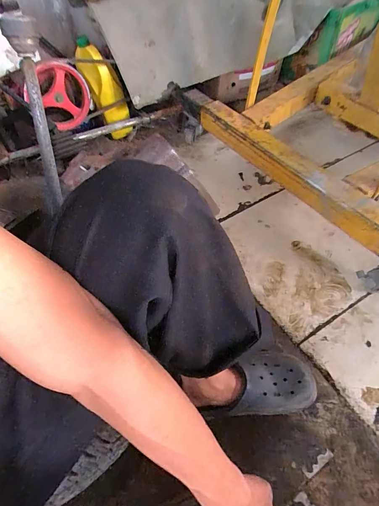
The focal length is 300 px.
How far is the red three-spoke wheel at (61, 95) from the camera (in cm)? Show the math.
Edge pixels: (35, 67), (88, 114)
Actual span ≈ 21.8 cm
Apparent span = sqrt((88 - 35)^2 + (114 - 67)^2) = 71 px
Distance from the camera = focal length * actual span / apparent span = 300 * 21.8 / 71 = 92.1 cm
